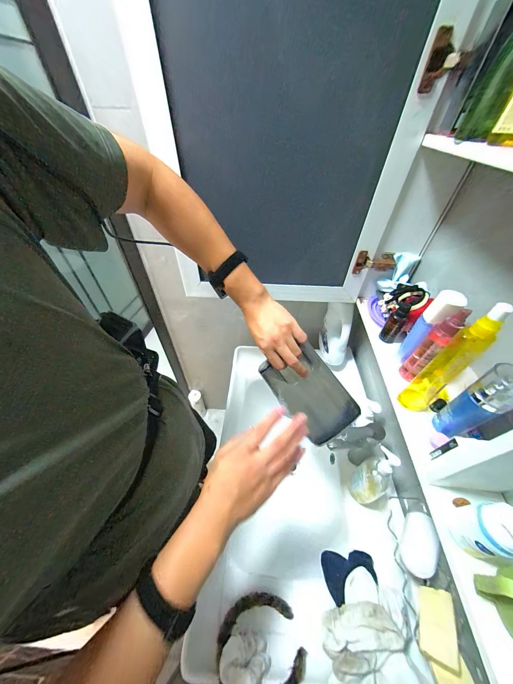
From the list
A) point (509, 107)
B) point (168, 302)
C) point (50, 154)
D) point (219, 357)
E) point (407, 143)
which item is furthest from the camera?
point (219, 357)

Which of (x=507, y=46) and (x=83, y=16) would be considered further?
(x=83, y=16)

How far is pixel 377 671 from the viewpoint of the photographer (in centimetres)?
38.3

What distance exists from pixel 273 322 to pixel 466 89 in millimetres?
447

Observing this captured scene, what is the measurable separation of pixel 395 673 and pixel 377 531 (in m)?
0.203

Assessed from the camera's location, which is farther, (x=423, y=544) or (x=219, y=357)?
(x=219, y=357)

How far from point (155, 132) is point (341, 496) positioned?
1.062m

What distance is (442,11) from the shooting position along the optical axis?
38.6cm

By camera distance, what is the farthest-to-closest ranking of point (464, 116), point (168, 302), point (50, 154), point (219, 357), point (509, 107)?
point (219, 357) > point (168, 302) > point (464, 116) > point (509, 107) > point (50, 154)

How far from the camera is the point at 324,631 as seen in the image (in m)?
0.443

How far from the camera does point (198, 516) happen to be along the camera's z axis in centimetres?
29.7

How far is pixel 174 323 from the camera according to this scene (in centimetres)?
101.3

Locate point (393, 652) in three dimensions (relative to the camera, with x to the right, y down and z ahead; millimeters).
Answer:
(237, 536, 391)

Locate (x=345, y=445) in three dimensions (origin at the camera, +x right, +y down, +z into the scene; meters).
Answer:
(0.236, 0.274, 0.599)

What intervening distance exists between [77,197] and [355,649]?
79.7 cm

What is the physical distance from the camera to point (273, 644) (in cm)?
44.0

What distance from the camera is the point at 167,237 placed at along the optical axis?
38.5cm

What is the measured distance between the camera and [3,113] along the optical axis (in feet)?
0.577

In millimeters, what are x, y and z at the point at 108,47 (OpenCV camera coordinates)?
(-290, -579, 445)

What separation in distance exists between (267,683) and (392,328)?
687 mm

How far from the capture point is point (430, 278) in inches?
20.59

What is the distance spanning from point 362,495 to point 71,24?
1.220m

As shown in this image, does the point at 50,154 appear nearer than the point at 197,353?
Yes
